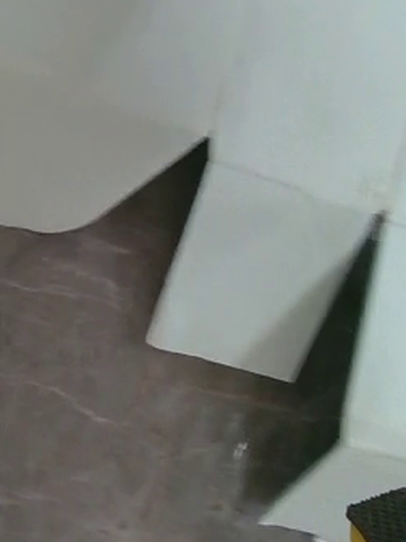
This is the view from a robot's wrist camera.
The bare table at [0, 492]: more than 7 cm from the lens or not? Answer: yep
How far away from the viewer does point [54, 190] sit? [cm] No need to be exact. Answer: 14 cm
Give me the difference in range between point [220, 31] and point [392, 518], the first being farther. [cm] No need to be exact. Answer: 5 cm
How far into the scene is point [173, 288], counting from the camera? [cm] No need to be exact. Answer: 15 cm
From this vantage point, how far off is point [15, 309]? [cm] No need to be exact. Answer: 15 cm
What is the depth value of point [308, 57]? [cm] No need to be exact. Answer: 15 cm
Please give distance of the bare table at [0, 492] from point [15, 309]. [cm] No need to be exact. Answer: 4 cm
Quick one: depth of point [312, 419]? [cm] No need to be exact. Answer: 16 cm
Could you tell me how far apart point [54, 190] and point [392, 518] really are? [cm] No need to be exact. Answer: 9 cm
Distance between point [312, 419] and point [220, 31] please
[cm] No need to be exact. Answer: 10 cm
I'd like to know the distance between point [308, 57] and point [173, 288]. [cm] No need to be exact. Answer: 7 cm
